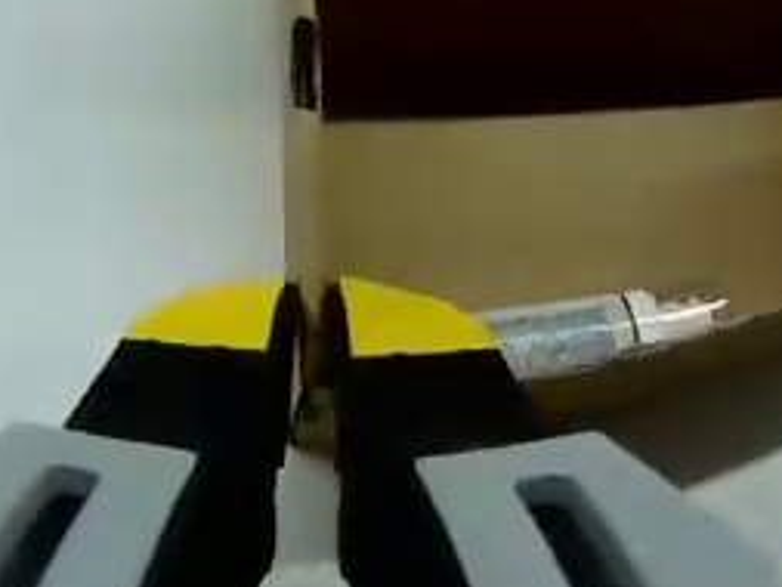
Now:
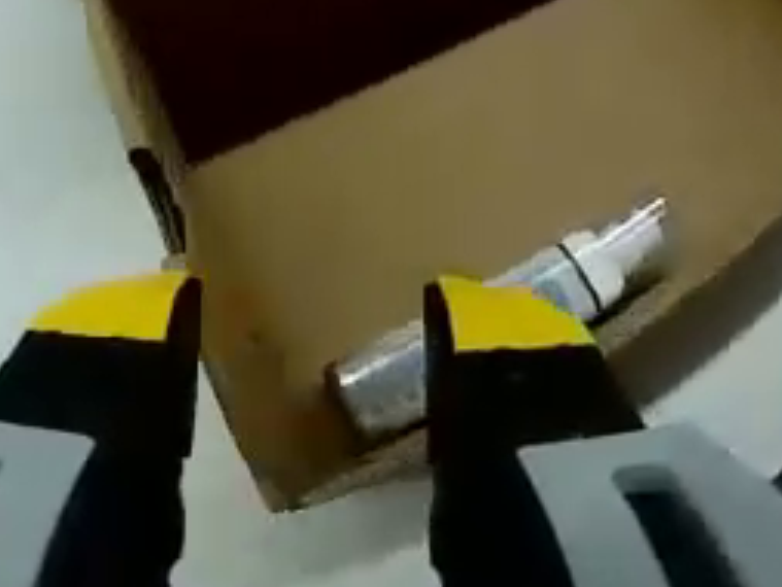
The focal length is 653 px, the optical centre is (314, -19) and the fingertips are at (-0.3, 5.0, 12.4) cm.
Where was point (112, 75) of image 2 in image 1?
out of view
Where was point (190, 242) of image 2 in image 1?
[320, 135]
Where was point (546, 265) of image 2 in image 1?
[604, 308]
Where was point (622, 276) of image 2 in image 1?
[668, 338]
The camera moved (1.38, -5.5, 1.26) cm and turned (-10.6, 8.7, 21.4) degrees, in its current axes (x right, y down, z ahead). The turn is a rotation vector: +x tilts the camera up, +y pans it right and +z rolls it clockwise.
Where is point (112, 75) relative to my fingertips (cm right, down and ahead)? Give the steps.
Match in image 1: out of view, so can't triangulate
Depth ≈ 16.3 cm
Right of the camera ≈ -5.3 cm
Down from the camera ≈ 2.5 cm
Offset = (right, down, depth) - fingertips = (-5.3, 2.5, 16.3) - (-0.3, 5.0, 12.4) = (-5.0, -2.5, 3.9) cm
Between the fingers? no
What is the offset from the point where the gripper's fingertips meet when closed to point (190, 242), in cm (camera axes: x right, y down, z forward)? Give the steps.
Match in image 1: (320, 135)
Lens distortion: significant, but it mostly cancels in the depth
With the camera's turn undone = (320, 135) rotated by (10.6, -8.7, -21.4) degrees = (256, 20)
Disparity in y = 20 - 242 = -222 px
Pixels from centre = 20 - (-19) = 39 px
Depth = (focal length * move down - pixels from centre * move ahead) / disparity = (653 * (-5.5) - 39 * 1.26) / (-222) = (-3591.5 - 49.14) / (-222) = -3640.64 / (-222) = 16.4 cm
Right of the camera ≈ -3.4 cm
Down from the camera ≈ 7.0 cm
Offset = (right, down, depth) - fingertips = (-3.4, 7.0, 16.4) - (-0.3, 5.0, 12.4) = (-3.1, 2.0, 4.0) cm
Between the fingers? no
